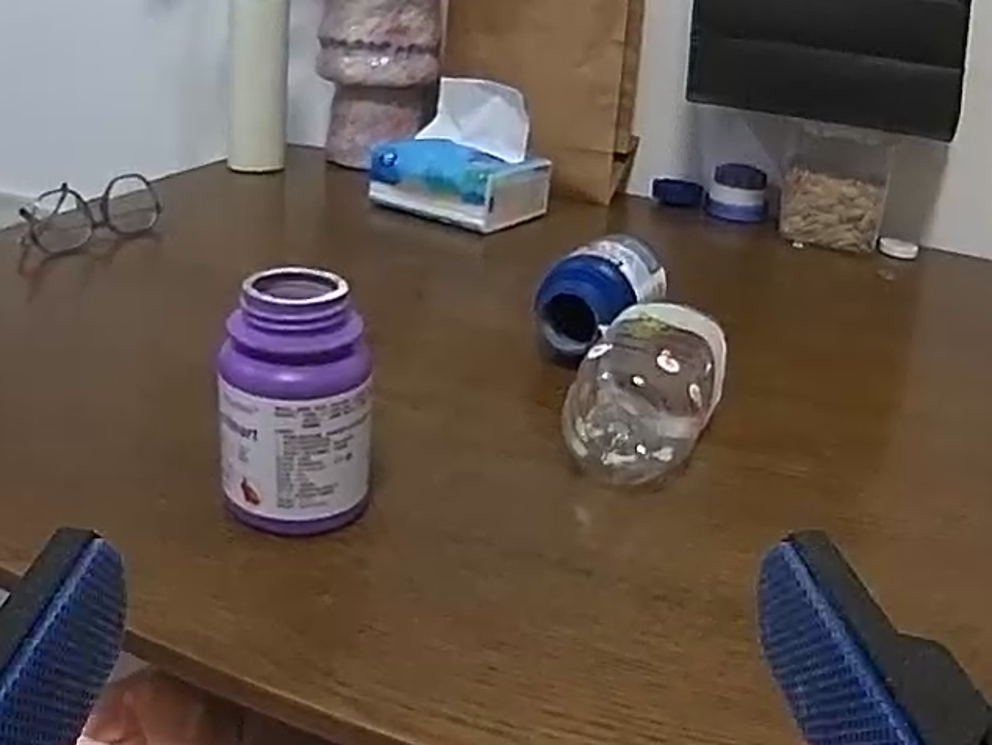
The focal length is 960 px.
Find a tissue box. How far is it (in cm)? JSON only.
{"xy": [426, 177], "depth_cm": 83.2}
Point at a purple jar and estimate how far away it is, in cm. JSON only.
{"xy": [296, 360], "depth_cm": 36.1}
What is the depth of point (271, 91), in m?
0.969
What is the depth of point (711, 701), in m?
0.295
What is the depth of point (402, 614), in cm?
33.8
